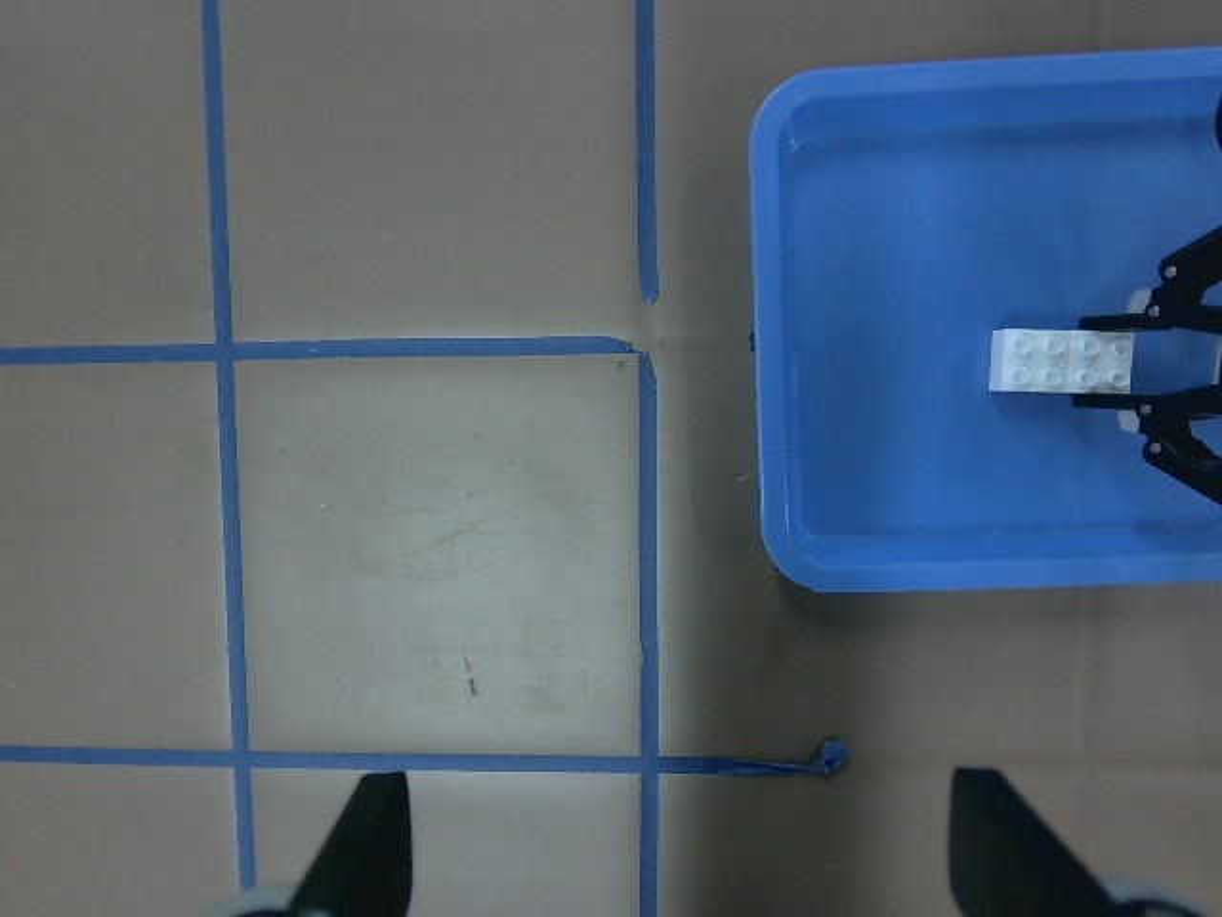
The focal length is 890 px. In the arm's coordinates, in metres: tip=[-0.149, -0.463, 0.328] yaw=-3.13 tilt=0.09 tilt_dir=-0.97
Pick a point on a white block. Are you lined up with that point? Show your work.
White block: at (1033, 362)
Spot straight below the gripper: (673, 541)
Offset right in the picture ≈ 0.186 m
Offset up in the picture ≈ 0.094 m
Picture right, in the arm's axes = (cos(yaw), sin(yaw)) = (cos(-3.13), sin(-3.13)) = (-1.000, -0.012)
Picture up, in the arm's axes = (-sin(yaw), cos(yaw)) = (0.012, -1.000)
Move = offset right · picture right + offset up · picture up = 0.186 · (-1.000, -0.012) + 0.094 · (0.012, -1.000) = (-0.185, -0.096) m
Goal = tip + move = (-0.149, -0.463) + (-0.185, -0.096) = (-0.334, -0.559) m
Length of the move = √((-0.185)² + (-0.096)²) = 0.208 m
Lined up (within 0.02 m)? 0.208 ≥ 0.02, so no
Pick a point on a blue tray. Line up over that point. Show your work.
Blue tray: at (940, 205)
Spot straight below the gripper: (673, 541)
Offset right in the picture ≈ 0.143 m
Offset up in the picture ≈ 0.178 m
Picture right, in the arm's axes = (cos(yaw), sin(yaw)) = (cos(-3.13), sin(-3.13)) = (-1.000, -0.012)
Picture up, in the arm's axes = (-sin(yaw), cos(yaw)) = (0.012, -1.000)
Move = offset right · picture right + offset up · picture up = 0.143 · (-1.000, -0.012) + 0.178 · (0.012, -1.000) = (-0.141, -0.180) m
Goal = tip + move = (-0.149, -0.463) + (-0.141, -0.180) = (-0.290, -0.643) m
Length of the move = √((-0.141)² + (-0.180)²) = 0.229 m
Lined up to begin with (within 0.02 m)? 0.229 ≥ 0.02, so no
